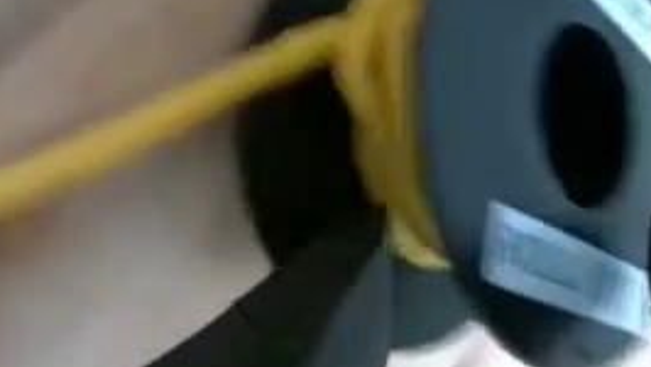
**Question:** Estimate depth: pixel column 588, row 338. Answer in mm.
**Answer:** 98

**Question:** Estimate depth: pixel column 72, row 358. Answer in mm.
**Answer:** 107

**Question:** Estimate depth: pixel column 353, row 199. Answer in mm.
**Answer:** 121

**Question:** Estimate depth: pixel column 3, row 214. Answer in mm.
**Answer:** 95

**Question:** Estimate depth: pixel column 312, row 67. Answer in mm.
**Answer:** 110

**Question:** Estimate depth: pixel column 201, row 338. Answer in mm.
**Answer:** 71

